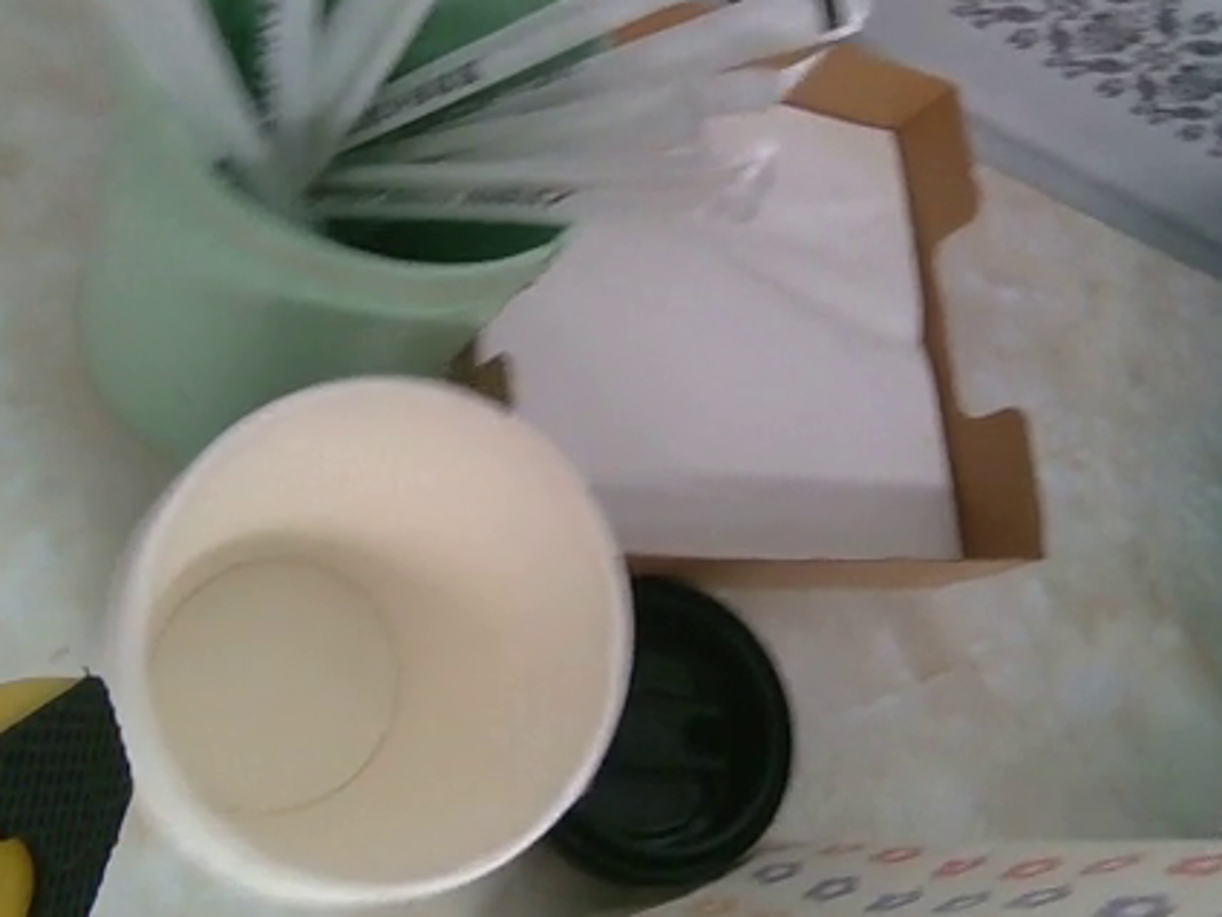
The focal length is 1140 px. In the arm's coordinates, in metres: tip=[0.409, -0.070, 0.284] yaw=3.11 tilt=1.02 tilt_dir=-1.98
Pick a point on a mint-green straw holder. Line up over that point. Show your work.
Mint-green straw holder: pixel (229, 292)
Going straight down, the gripper lands at: (164, 837)
Gap right in the picture ≈ -0.025 m (as if seen from straight overhead; perspective puts the point's pixel right of the landing spot)
Gap up in the picture ≈ 0.099 m
Picture right, in the arm's axes = (cos(yaw), sin(yaw)) = (cos(3.11), sin(3.11)) = (-1.000, 0.032)
Picture up, in the arm's axes = (-sin(yaw), cos(yaw)) = (-0.032, -1.000)
Move = gap right × picture right + gap up × picture up = -0.025 × (-1.000, 0.032) + 0.099 × (-0.032, -1.000) = (0.022, -0.100) m
Target = tip + move = (0.409, -0.070) + (0.022, -0.100) = (0.431, -0.170) m
Distance to move = √(0.022² + (-0.100)²) = 0.102 m
Lined up to begin with (within 0.02 m)? 0.102 ≥ 0.02, so no
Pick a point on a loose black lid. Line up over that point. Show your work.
Loose black lid: pixel (684, 739)
Going straight down, the gripper lands at: (164, 837)
Gap right in the picture ≈ 0.145 m
Gap up in the picture ≈ 0.032 m
Picture right, in the arm's axes = (cos(yaw), sin(yaw)) = (cos(3.11), sin(3.11)) = (-1.000, 0.032)
Picture up, in the arm's axes = (-sin(yaw), cos(yaw)) = (-0.032, -1.000)
Move = gap right × picture right + gap up × picture up = 0.145 × (-1.000, 0.032) + 0.032 × (-0.032, -1.000) = (-0.146, -0.027) m
Target = tip + move = (0.409, -0.070) + (-0.146, -0.027) = (0.263, -0.097) m
Distance to move = √((-0.146)² + (-0.027)²) = 0.148 m
Lined up to begin with (within 0.02 m)? 0.148 ≥ 0.02, so no
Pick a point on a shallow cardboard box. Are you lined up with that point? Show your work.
Shallow cardboard box: pixel (776, 350)
Going straight down, the gripper lands at: (164, 837)
Gap right in the picture ≈ 0.187 m
Gap up in the picture ≈ 0.177 m
Picture right, in the arm's axes = (cos(yaw), sin(yaw)) = (cos(3.11), sin(3.11)) = (-1.000, 0.032)
Picture up, in the arm's axes = (-sin(yaw), cos(yaw)) = (-0.032, -1.000)
Move = gap right × picture right + gap up × picture up = 0.187 × (-1.000, 0.032) + 0.177 × (-0.032, -1.000) = (-0.193, -0.171) m
Target = tip + move = (0.409, -0.070) + (-0.193, -0.171) = (0.216, -0.241) m
Distance to move = √((-0.193)² + (-0.171)²) = 0.258 m
Lined up (within 0.02 m)? 0.258 ≥ 0.02, so no
